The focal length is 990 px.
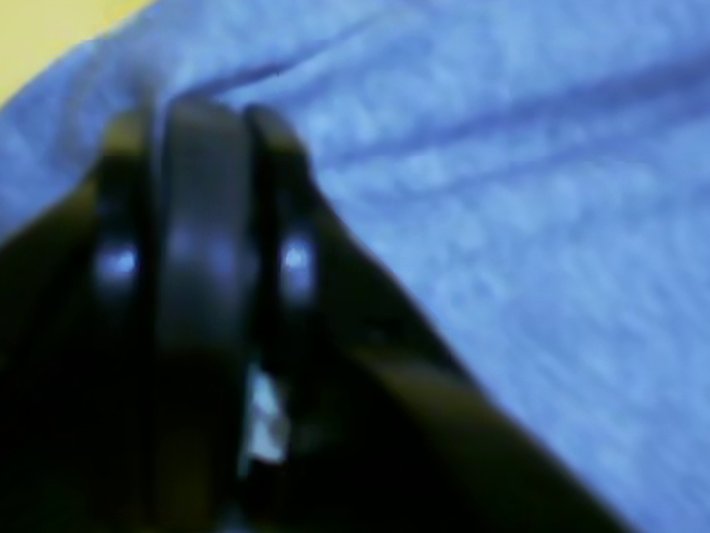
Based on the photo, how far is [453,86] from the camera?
19.2 cm

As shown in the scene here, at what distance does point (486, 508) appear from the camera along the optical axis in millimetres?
69

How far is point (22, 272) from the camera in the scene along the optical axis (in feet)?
0.300

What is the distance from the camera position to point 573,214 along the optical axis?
8.07 inches

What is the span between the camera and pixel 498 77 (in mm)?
194

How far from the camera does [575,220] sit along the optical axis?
0.205 metres
